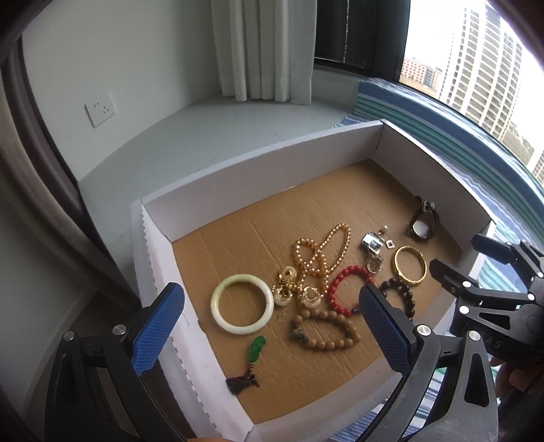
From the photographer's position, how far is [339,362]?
0.625 feet

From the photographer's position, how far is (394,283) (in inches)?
9.63

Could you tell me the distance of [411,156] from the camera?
0.33 meters

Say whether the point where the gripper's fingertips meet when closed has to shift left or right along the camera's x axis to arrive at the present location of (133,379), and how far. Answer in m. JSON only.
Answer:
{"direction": "left", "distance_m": 0.041}

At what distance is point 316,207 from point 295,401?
0.28 metres

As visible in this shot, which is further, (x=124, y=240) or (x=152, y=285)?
(x=124, y=240)

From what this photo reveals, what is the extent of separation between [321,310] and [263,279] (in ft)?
0.26

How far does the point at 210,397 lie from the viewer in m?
0.12

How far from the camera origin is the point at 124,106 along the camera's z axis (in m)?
0.50

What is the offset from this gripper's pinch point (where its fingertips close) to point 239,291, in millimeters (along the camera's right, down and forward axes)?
(-37, 46, 118)

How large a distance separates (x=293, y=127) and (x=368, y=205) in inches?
12.36

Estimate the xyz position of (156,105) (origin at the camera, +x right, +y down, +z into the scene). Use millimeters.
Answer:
(-411, -436, 587)

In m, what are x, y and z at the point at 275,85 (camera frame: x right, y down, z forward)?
(0.018, -0.476, 0.598)

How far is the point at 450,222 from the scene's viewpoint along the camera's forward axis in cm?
28.6

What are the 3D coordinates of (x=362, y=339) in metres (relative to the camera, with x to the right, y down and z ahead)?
(0.109, 0.133, 0.205)

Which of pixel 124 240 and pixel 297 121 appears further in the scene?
pixel 297 121

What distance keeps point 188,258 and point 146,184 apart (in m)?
0.25

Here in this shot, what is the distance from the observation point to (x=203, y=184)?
268 millimetres

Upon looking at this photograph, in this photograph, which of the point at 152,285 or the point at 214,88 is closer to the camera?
the point at 152,285

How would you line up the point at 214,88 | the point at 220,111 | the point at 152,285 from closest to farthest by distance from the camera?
the point at 152,285, the point at 220,111, the point at 214,88

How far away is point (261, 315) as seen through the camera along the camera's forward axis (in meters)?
0.23

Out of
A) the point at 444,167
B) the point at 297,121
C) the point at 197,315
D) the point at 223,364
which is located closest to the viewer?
the point at 223,364

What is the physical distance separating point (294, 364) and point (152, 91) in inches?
33.07

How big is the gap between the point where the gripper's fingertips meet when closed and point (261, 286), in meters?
0.12

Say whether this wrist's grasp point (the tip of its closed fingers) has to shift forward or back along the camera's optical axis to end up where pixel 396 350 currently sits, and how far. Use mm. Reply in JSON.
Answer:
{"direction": "back", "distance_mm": 69}

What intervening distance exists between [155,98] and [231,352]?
790mm

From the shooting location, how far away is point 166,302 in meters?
0.09
